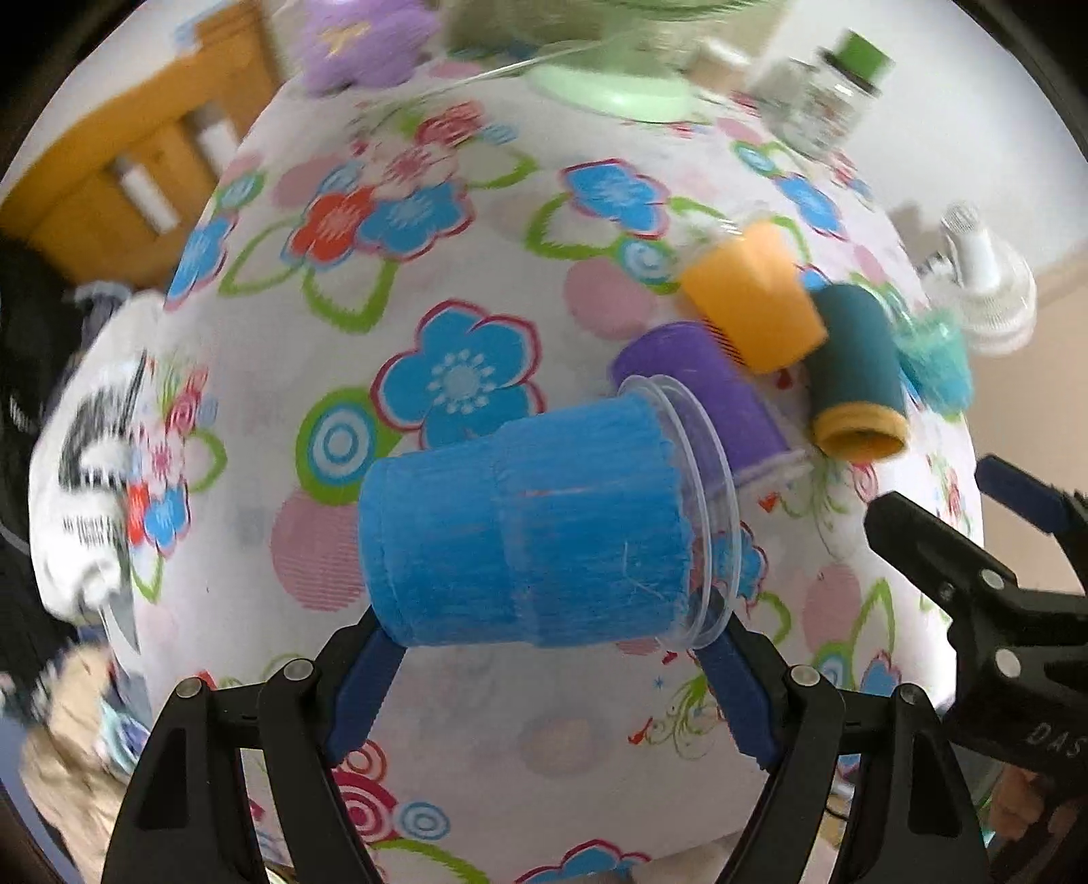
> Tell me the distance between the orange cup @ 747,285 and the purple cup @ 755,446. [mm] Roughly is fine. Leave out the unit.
95
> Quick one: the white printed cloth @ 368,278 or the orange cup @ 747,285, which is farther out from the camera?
white printed cloth
